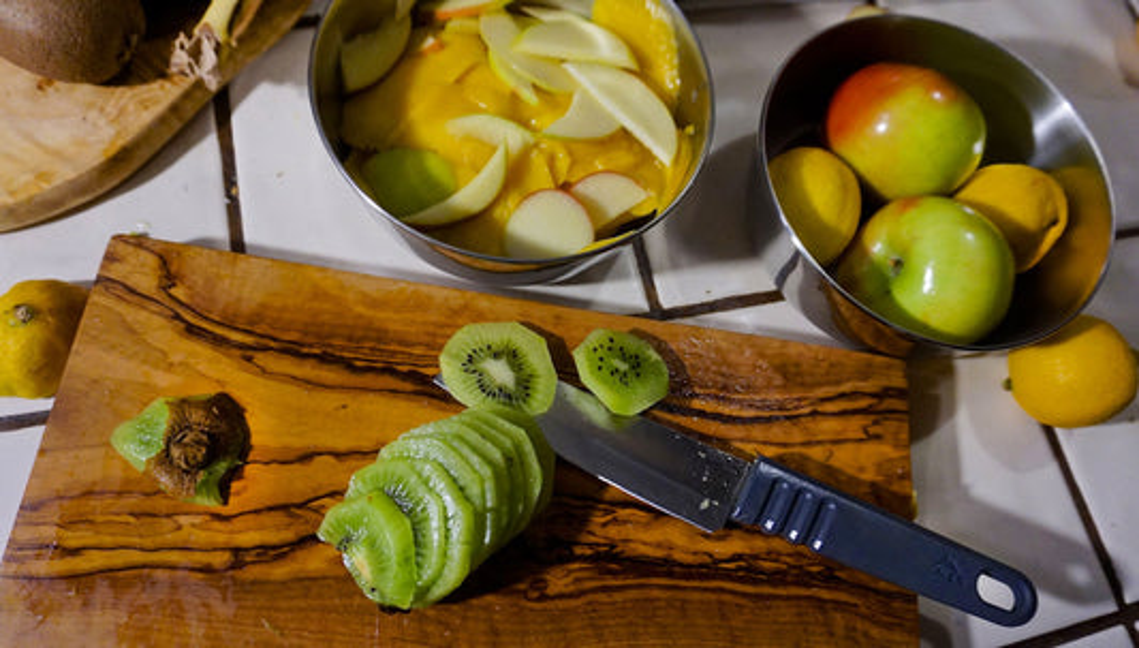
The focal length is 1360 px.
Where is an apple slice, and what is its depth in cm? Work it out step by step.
Location: (575, 43)
Edges: (520, 35), (631, 52)
Size in the image = √((631 − 520)² + (52 − 35)²) = 112 px
Actual size ≈ 5.0 cm
Distance = focal length × actual size / size in the image = 1360 × 5.0 / 112 = 60.7 cm
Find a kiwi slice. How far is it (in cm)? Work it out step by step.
Location: (454, 533)
Edges: (439, 463), (451, 591)
Size in the image = √((451 − 439)² + (591 − 463)²) = 129 px
Actual size ≈ 4.8 cm
Distance = focal length × actual size / size in the image = 1360 × 4.8 / 129 = 50.6 cm
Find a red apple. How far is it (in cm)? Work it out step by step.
Location: (907, 129)
Edges: (830, 103), (979, 155)
Size in the image = √((979 − 830)² + (155 − 103)²) = 158 px
Actual size ≈ 7.0 cm
Distance = focal length × actual size / size in the image = 1360 × 7.0 / 158 = 60.3 cm
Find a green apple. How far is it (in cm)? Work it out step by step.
Location: (930, 268)
Edges: (851, 244), (1011, 294)
Size in the image = √((1011 − 851)² + (294 − 244)²) = 168 px
Actual size ≈ 7.1 cm
Distance = focal length × actual size / size in the image = 1360 × 7.1 / 168 = 57.5 cm
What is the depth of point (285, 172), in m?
0.628
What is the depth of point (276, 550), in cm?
54.9
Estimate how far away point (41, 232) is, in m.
0.606
